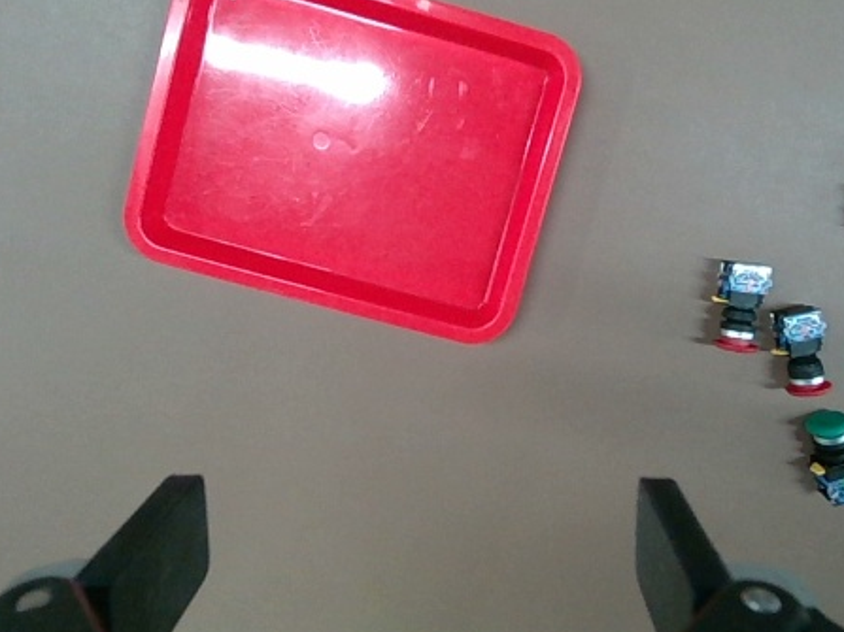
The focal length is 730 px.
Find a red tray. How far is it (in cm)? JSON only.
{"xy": [352, 144], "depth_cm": 62.4}
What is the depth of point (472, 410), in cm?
65.9
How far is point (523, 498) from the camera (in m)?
0.672
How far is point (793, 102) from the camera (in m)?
0.637
